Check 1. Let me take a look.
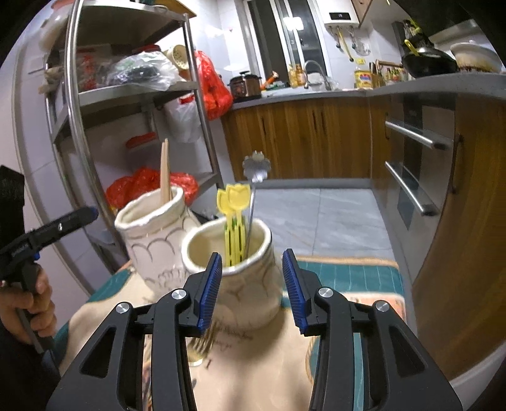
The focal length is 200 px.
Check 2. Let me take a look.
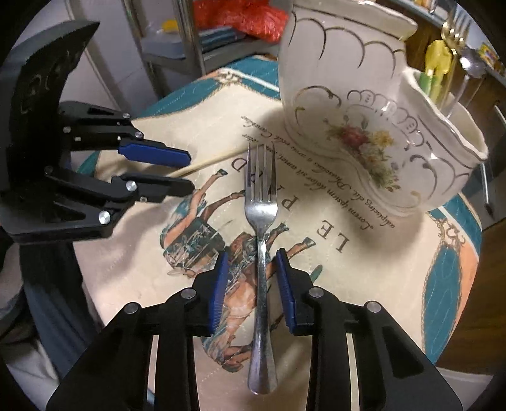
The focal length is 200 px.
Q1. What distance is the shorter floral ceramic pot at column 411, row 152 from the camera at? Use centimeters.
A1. It's 8.1 cm away.

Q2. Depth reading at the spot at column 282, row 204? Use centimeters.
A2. I'd estimate 14.4 cm.

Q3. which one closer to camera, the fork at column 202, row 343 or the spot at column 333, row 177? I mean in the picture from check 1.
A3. The fork at column 202, row 343 is closer to the camera.

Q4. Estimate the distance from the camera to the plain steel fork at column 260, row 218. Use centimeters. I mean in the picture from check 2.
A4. 13.9 cm from the camera.

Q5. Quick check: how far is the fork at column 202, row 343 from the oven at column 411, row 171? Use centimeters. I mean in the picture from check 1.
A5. ~84.4 cm

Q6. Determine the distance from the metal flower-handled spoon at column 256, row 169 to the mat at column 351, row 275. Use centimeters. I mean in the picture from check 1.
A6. approx 17.1 cm

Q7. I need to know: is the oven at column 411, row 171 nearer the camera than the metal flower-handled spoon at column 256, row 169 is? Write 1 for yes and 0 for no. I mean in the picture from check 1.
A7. 0

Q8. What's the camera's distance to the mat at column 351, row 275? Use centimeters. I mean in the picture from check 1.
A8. The camera is 21.0 cm from the mat at column 351, row 275.

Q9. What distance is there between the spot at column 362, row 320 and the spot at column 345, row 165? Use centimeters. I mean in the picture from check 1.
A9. Straight line: 155.9 cm.

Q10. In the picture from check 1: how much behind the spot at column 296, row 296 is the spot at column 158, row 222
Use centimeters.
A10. By about 7.4 cm.

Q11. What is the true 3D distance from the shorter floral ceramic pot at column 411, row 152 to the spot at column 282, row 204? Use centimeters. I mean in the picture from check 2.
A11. Looks like 9.8 cm.

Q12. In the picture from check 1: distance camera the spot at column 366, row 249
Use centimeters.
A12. Roughly 90.0 cm from the viewpoint.

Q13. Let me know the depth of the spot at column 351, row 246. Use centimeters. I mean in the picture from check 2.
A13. About 13.1 cm from the camera.

